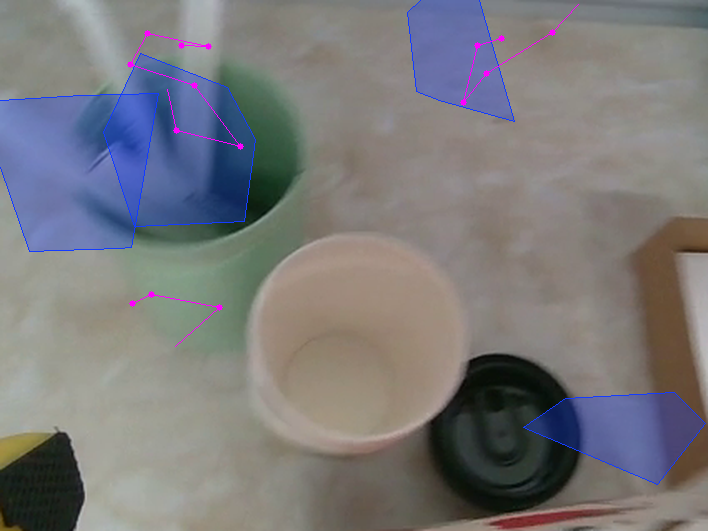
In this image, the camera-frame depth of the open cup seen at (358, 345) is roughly 37.9 cm.
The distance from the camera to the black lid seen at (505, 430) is 39.3 cm.
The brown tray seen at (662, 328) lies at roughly 42.9 cm from the camera.
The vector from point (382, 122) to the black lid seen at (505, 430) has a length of 24.3 cm.
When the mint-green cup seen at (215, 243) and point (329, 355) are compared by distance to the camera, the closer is the mint-green cup seen at (215, 243).
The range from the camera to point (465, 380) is 40.3 cm.
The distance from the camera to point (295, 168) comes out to 32.1 cm.
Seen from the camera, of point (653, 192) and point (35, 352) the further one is point (653, 192).
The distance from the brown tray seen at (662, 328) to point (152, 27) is 43.9 cm.
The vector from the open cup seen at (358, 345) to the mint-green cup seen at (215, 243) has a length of 13.0 cm.
